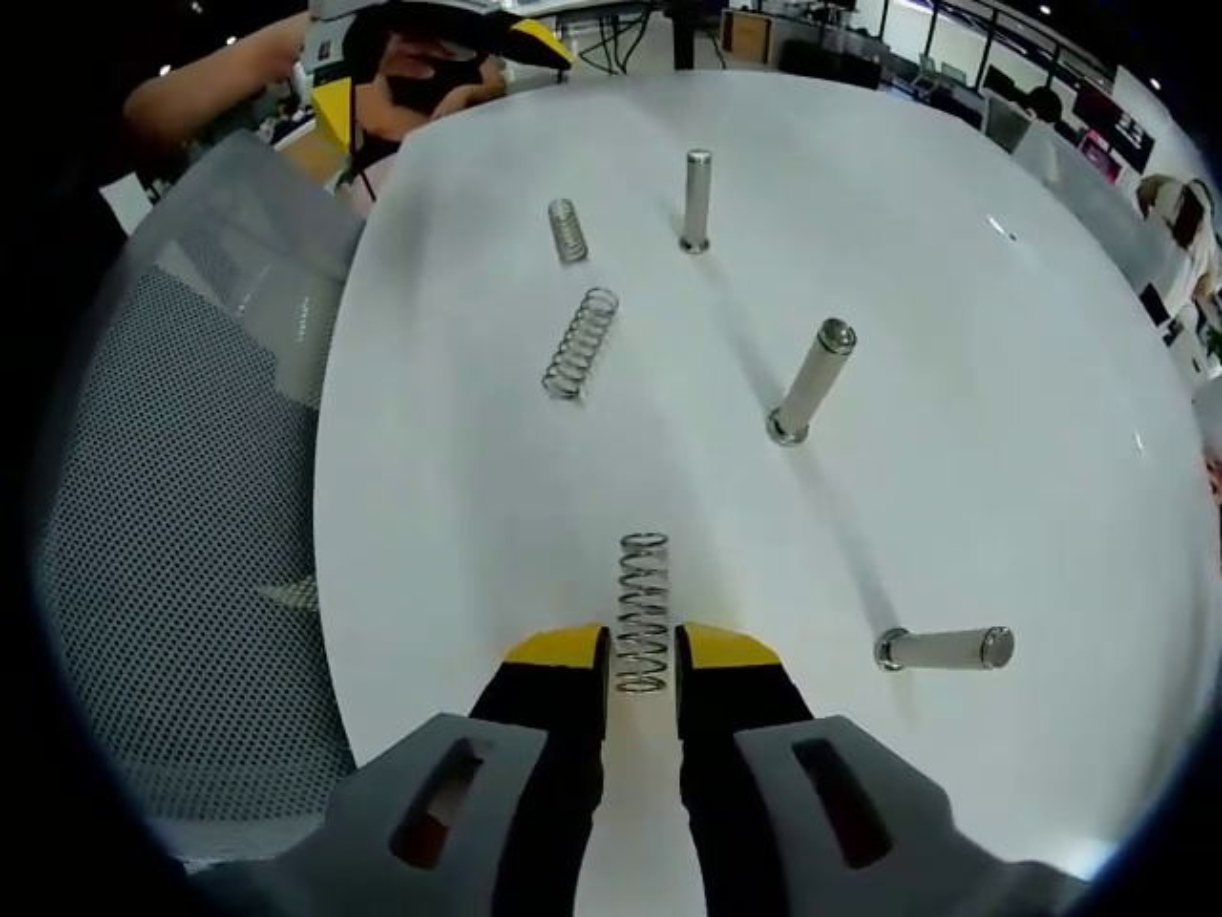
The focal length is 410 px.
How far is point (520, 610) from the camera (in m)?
0.126
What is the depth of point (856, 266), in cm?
18.9
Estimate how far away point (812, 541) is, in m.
0.130
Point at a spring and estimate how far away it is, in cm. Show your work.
Location: (642, 640)
Endpoints: (619, 613), (667, 613)
Size in pixels = 667 - 619 = 48 px
Physical size ~ 1.5 cm
Distance from the camera = focal length * physical size / size in pixels = 410 * 1.5 / 48 = 12.8 cm
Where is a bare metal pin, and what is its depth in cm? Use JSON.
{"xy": [833, 344], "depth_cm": 9.8}
